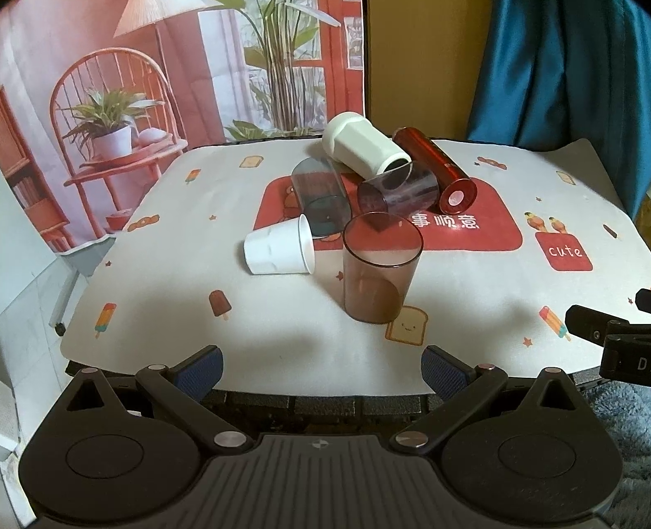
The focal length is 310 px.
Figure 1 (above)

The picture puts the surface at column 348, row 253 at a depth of 237 millimeters.
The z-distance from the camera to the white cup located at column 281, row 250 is 301 millimeters.
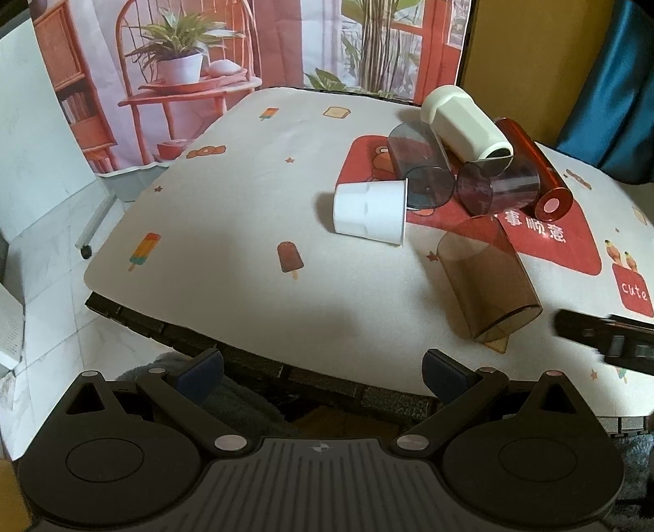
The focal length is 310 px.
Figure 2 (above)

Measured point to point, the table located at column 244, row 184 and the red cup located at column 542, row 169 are 370 millimeters apart.
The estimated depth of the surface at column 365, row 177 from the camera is 353 millimeters.
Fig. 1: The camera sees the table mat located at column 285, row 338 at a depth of 283 millimeters.
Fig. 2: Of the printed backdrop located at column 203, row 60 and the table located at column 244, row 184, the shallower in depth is the table.
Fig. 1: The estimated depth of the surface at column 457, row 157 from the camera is 502 millimeters.
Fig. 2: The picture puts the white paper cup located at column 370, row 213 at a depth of 257 millimeters.
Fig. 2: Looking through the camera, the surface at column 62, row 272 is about 840 millimeters away.
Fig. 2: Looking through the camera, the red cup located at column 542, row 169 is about 306 millimeters away.
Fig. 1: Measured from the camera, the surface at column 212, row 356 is 121 millimeters away.
